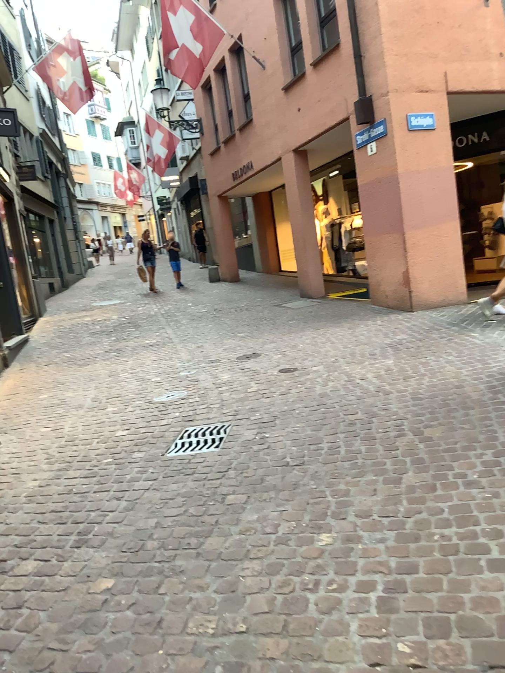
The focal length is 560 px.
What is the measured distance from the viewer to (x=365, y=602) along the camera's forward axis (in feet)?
6.34

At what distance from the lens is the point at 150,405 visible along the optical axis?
15.8 ft

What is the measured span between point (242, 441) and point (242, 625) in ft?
5.74

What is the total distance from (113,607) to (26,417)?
303 centimetres

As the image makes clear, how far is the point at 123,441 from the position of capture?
398 cm

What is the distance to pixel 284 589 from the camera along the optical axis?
2076 millimetres

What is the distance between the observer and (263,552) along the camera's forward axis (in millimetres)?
2332

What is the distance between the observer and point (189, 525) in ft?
8.71

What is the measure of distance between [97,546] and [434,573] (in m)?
1.50

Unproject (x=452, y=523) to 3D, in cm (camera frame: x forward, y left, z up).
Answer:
(231, -83, -80)

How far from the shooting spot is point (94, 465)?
11.8ft

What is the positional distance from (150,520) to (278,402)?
71.0 inches

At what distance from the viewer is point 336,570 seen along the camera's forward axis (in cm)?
213

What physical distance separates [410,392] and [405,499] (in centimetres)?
167

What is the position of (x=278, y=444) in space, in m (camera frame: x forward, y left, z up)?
(3.51, -0.17, -0.72)

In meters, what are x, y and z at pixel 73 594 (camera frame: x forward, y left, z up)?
(2.28, 0.72, -1.08)

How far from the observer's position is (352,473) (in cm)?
293
